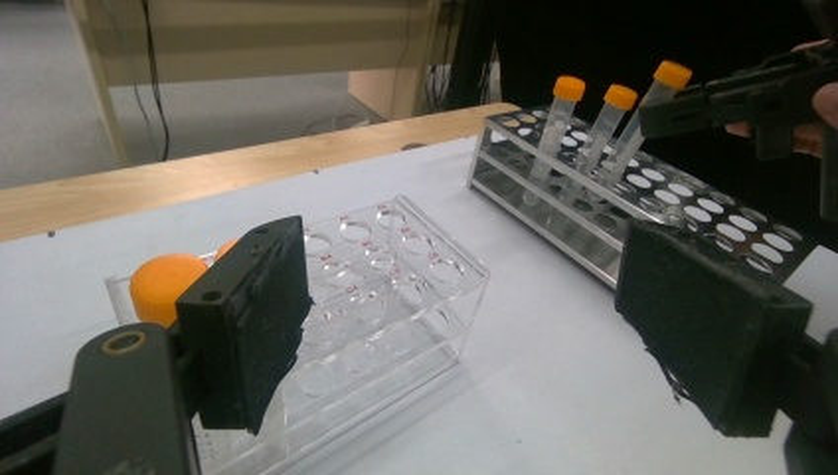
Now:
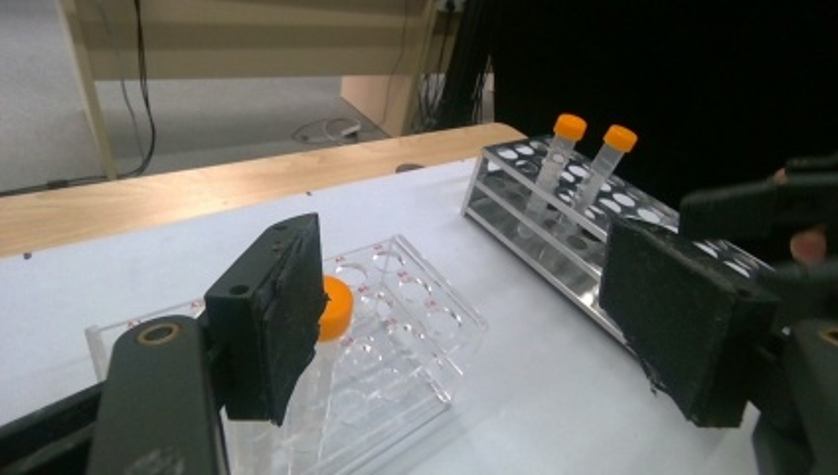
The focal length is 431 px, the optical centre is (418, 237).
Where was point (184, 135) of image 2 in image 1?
[197, 137]
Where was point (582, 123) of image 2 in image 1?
[580, 84]
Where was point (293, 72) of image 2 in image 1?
[300, 69]
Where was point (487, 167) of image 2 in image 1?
[490, 137]
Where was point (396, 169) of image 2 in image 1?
[401, 148]
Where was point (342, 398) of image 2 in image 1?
[349, 339]
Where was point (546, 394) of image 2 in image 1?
[554, 350]
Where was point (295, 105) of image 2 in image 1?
[304, 104]
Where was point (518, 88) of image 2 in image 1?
[525, 72]
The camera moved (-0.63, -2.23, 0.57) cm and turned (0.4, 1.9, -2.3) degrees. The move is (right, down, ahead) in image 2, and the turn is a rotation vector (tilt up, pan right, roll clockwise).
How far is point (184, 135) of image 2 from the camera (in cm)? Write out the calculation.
Match in image 1: (197, 137)
Lens distortion: small
Without the rotation = (197, 137) rotated by (-0.4, -1.9, 2.3) degrees = (183, 129)
Shift in y = 129 - 135 = -6 px, too small to triangulate
Depth by eye ≈ 173.9 cm
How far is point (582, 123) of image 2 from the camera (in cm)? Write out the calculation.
Match in image 1: (580, 84)
Lens distortion: small
Without the rotation = (580, 84) rotated by (-0.4, -1.9, 2.3) degrees = (569, 95)
Shift in y = 95 - 123 = -28 px
Pixels from centre = 95 - 237 = -142 px
Depth = (focal length * move down - pixels from centre * move ahead) / shift = (431 * (-2.23) - (-142) * 0.57) / (-28) = (-961.13 - (-80.94)) / (-28) = -880.19 / (-28) = 31.4 cm
